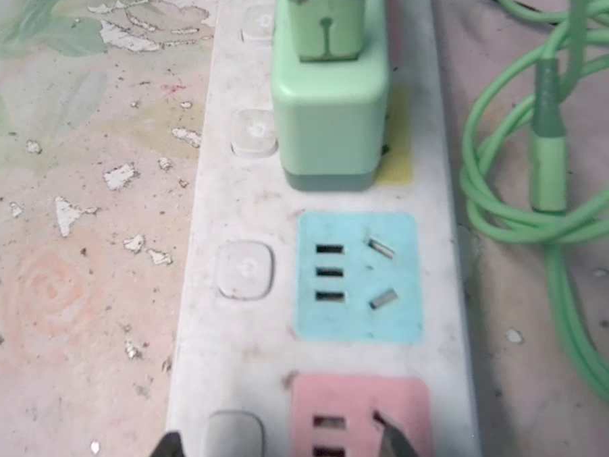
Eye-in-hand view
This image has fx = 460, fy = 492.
Spin the picture half a turn in its own plane. Which side of the pink socket at (331, 397) is the power strip on then, left or right?
right
Is it true or false that the pink socket at (331, 397) lies on the side of the power strip opposite the left?
true
If y coordinates were measured upward from the bottom edge of the photo, which of the power strip or the yellow socket at (399, 169) would have the smaller y?
the power strip
